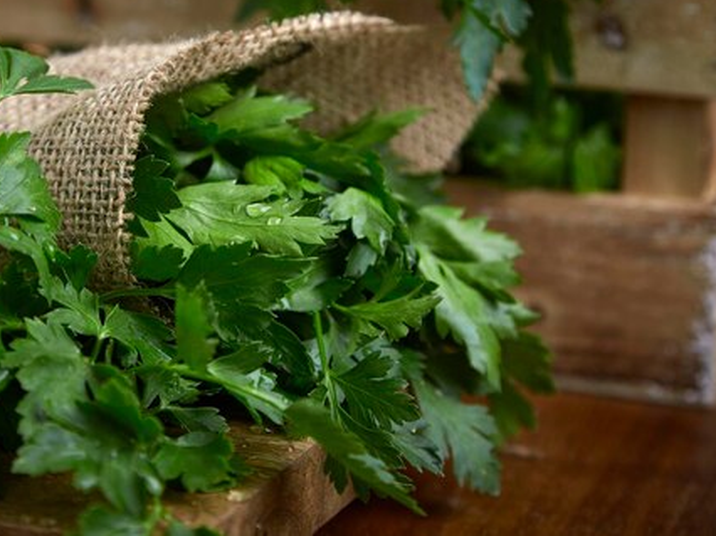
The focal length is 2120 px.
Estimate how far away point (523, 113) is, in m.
1.347
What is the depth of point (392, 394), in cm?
94.8
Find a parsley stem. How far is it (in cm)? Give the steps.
Position in the image: (231, 387)
Edges: (170, 367), (288, 405)
Span in pixels = sqrt((288 - 170)^2 + (405 - 367)^2) = 124 px
Actual span ≈ 5.4 cm
Distance = focal length * actual span / span in pixels = 2120 * 5.4 / 124 = 92.3 cm
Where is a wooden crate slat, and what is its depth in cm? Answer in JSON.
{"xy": [674, 147], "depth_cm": 128.0}
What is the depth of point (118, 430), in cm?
88.8
